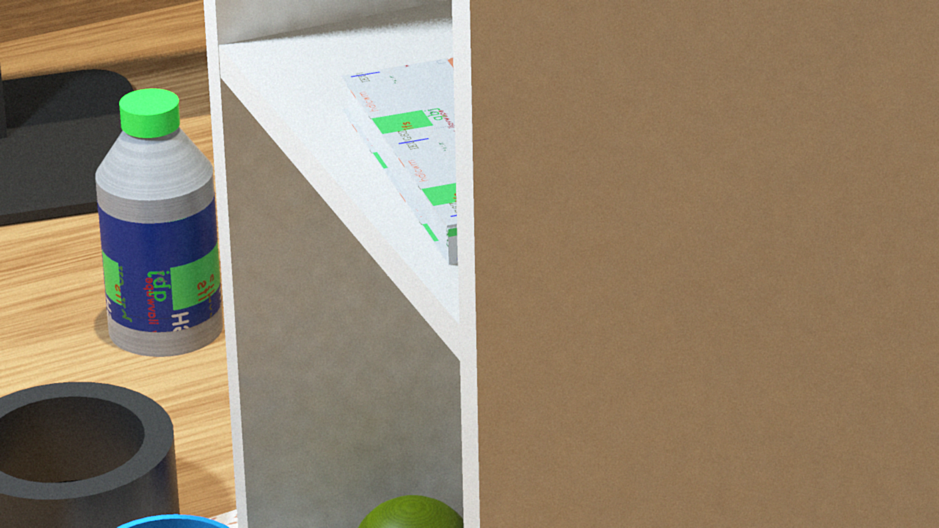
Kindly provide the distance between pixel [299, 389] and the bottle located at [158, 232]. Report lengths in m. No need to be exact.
0.2 m.

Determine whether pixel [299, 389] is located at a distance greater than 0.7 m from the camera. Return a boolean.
True

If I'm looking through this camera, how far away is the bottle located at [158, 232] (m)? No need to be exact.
1.6 m.

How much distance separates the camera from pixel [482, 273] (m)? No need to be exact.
1.1 m.

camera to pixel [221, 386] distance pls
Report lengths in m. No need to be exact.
1.6 m.

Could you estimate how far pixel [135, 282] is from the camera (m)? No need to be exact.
1.6 m.

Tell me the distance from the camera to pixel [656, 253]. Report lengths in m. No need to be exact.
1.1 m.

